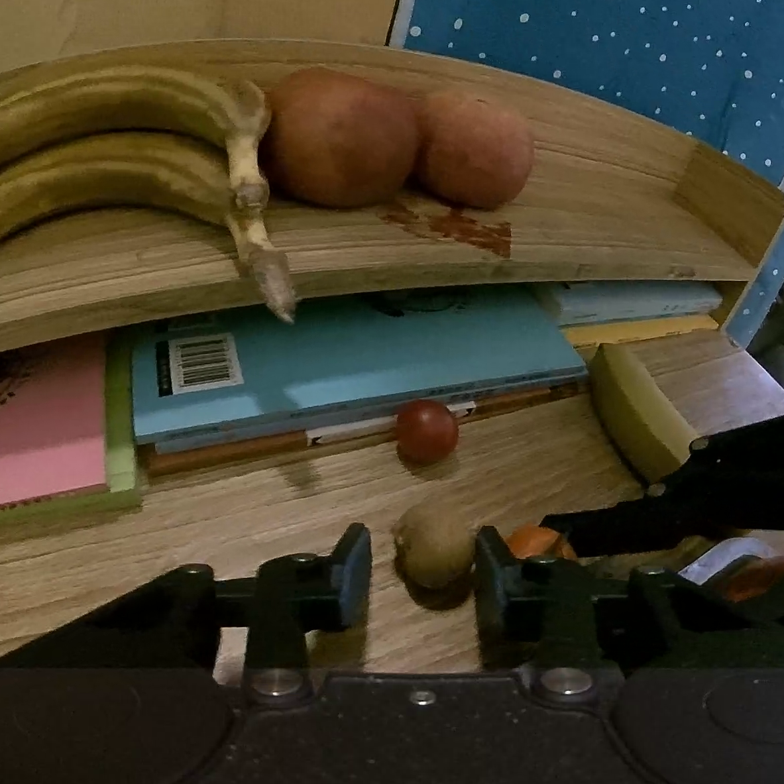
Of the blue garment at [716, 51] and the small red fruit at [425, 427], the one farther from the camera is the blue garment.
